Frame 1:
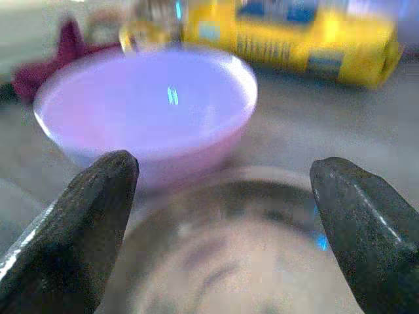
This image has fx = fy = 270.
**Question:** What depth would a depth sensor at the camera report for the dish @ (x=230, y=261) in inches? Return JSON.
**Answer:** {"answer_in": 5.5}

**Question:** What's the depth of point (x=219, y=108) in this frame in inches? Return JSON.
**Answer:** {"answer_in": 7.9}

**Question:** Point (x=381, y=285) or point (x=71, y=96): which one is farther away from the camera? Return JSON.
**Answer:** {"answer": "point (x=71, y=96)"}

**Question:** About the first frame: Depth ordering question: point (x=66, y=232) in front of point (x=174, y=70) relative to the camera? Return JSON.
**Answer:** {"answer": true}

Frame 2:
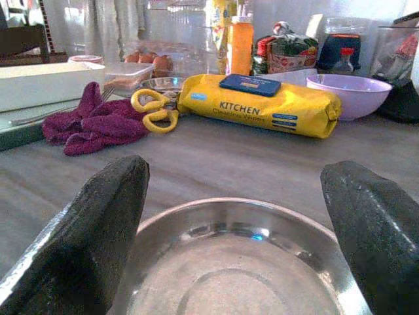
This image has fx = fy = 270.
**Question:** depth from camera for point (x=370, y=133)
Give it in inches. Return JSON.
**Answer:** {"answer_in": 15.8}

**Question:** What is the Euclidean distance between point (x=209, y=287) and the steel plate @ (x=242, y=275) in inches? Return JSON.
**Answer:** {"answer_in": 0.9}

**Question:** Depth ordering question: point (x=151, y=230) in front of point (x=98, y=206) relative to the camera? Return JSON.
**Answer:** {"answer": false}

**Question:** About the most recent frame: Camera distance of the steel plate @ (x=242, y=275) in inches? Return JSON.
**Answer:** {"answer_in": 6.6}

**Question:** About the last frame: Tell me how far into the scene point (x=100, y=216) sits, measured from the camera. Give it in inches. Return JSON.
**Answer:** {"answer_in": 2.4}

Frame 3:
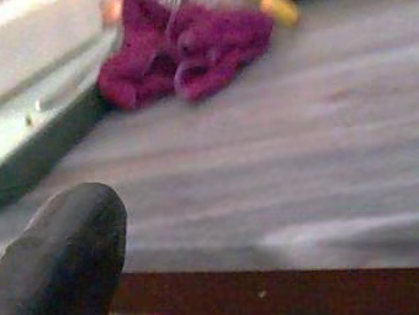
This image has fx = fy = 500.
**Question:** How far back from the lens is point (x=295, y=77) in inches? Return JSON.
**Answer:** {"answer_in": 12.1}

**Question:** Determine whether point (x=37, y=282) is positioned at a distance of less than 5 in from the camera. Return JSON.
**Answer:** {"answer": true}

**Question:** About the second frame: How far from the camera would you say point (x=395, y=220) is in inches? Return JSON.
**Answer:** {"answer_in": 2.4}

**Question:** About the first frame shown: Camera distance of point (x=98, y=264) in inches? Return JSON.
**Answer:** {"answer_in": 2.6}

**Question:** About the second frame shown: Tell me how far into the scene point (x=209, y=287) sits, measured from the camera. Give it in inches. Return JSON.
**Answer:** {"answer_in": 6.3}

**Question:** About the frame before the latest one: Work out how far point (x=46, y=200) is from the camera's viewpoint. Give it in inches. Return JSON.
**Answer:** {"answer_in": 9.4}

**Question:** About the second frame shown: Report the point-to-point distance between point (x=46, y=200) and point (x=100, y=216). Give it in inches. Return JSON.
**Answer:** {"answer_in": 8.5}

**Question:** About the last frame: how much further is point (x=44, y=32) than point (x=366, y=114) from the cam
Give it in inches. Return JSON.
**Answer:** {"answer_in": 7.1}

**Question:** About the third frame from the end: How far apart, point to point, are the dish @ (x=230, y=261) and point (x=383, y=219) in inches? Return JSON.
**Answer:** {"answer_in": 3.7}

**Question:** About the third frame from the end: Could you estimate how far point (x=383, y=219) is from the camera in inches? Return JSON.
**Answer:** {"answer_in": 2.4}

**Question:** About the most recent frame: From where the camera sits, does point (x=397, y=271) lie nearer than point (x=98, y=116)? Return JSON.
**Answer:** {"answer": true}

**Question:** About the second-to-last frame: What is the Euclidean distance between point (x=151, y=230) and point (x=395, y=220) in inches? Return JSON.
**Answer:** {"answer_in": 5.6}

